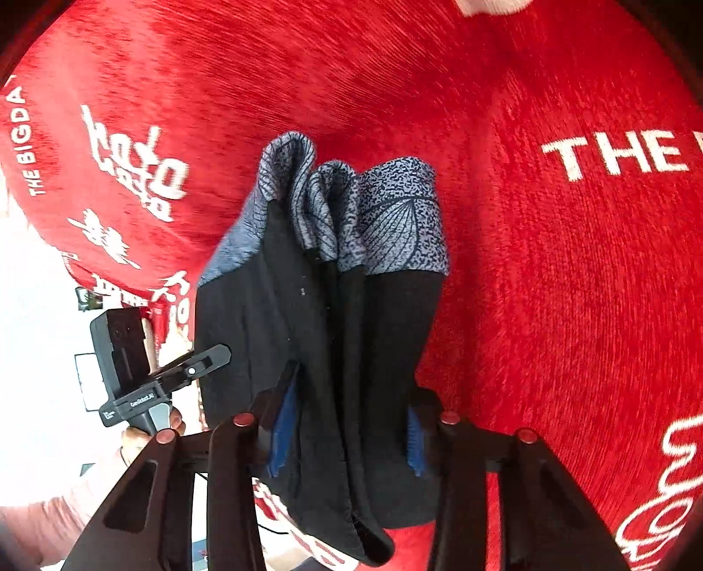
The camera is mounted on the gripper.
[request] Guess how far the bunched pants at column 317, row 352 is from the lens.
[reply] 0.107m
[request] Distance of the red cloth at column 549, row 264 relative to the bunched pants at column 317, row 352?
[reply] 0.112m
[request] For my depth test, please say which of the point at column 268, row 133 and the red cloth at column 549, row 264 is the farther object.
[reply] The point at column 268, row 133
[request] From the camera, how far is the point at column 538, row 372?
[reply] 0.098m
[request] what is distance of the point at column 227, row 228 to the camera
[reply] 0.317m
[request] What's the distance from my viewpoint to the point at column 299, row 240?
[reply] 0.106m
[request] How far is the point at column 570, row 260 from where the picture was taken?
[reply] 0.090m
